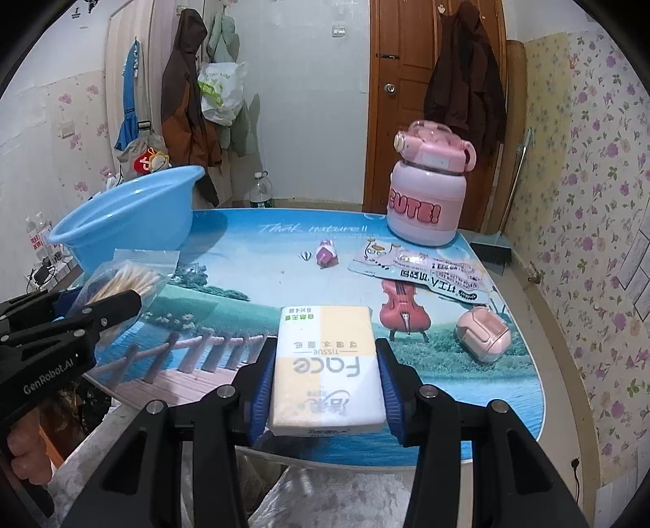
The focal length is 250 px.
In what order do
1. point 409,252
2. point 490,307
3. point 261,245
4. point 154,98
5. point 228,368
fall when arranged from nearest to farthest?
point 228,368 < point 490,307 < point 409,252 < point 261,245 < point 154,98

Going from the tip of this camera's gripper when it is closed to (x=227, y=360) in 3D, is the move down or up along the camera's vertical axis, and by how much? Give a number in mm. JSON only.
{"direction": "down", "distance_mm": 24}

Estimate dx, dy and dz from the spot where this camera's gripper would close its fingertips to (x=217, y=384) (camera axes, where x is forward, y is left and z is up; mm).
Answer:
(18, 75, -37)

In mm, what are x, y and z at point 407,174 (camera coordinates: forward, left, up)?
(270, -98, 124)

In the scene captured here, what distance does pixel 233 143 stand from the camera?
4.169 ft

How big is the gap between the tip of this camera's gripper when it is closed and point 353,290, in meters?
0.110

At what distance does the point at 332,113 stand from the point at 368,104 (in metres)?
0.238

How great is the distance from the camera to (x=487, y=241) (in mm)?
1223

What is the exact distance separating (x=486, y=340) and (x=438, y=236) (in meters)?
0.174

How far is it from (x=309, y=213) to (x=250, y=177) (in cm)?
150.0

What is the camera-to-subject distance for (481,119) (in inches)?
38.36

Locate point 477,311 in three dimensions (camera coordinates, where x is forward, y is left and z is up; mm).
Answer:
(171, -122, -28)

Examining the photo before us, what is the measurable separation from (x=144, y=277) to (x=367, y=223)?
0.299 meters

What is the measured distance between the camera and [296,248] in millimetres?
296

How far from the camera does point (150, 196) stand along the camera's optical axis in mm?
193

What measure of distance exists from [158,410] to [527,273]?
1.521m

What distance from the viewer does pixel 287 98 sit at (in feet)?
4.187

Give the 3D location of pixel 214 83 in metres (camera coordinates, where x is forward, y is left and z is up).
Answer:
(0.827, 0.531, 0.925)

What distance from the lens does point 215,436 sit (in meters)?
0.054

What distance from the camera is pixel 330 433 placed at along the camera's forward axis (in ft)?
0.269

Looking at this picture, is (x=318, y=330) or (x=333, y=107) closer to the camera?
(x=318, y=330)

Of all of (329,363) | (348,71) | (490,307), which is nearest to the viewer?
(329,363)

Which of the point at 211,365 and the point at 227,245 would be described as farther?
the point at 227,245

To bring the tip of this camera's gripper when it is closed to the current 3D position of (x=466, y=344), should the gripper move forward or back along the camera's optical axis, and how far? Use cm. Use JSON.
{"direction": "forward", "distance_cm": 3.8}

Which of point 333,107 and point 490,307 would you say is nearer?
point 490,307

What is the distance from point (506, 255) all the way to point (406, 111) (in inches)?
41.33

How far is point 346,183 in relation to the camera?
5.225 ft
